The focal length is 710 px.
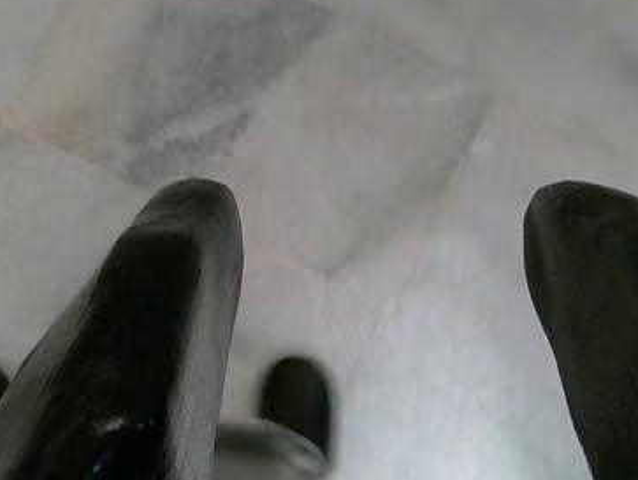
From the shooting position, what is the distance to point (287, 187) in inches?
26.86

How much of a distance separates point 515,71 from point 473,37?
0.175 feet

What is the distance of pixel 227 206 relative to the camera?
90 mm

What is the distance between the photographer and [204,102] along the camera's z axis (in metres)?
0.69

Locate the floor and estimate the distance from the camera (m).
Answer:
[239, 46], 0.703 m

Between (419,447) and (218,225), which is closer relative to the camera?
(218,225)

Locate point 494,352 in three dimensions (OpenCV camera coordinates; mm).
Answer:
(161, 104, 666)

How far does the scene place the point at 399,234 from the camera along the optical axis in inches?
26.74

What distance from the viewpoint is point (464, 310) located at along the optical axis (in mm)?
671

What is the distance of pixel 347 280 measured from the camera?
67.0 cm

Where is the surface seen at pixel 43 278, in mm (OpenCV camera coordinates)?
(-263, 37, 660)

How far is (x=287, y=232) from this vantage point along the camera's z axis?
2.215 ft

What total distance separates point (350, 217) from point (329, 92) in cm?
12.6

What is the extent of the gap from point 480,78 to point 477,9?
73 mm

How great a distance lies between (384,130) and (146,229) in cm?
63.6

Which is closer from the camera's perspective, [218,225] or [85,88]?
[218,225]

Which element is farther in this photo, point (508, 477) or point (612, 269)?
point (508, 477)

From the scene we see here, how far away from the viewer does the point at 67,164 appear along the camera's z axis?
67.8 centimetres
